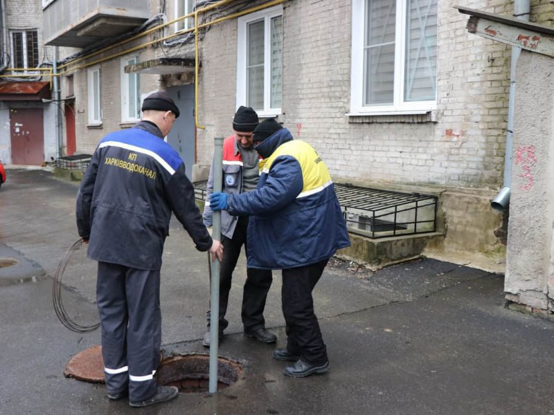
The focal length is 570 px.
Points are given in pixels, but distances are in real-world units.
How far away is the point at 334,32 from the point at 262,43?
228 centimetres

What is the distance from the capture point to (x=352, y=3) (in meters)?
7.88

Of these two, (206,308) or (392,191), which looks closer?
(206,308)

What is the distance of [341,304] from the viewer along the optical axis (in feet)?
17.1

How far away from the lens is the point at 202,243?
3396 millimetres

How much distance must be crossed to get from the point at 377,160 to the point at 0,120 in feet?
63.3

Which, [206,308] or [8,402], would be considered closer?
[8,402]

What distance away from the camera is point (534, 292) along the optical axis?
471 centimetres

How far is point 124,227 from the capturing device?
3201 millimetres

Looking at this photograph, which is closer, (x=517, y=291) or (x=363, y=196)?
(x=517, y=291)

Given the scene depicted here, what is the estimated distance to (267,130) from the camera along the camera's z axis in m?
3.77

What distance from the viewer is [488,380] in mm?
3623

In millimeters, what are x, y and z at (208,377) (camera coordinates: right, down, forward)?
(-478, 1179, 3922)

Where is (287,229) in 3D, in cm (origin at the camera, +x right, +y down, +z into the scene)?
(7, 14, 361)

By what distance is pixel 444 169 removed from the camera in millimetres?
6707

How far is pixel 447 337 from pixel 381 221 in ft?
9.20

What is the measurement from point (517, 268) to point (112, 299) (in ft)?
10.9

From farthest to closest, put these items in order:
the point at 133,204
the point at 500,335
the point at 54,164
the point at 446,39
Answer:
the point at 54,164
the point at 446,39
the point at 500,335
the point at 133,204

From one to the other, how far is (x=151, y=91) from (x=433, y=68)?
8.24 meters

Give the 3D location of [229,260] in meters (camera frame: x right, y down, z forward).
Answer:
(-0.36, 0.40, 4.27)

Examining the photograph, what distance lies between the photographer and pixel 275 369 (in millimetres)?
3807

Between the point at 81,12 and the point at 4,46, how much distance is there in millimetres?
8760

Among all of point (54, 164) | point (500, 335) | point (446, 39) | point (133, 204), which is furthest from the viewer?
point (54, 164)
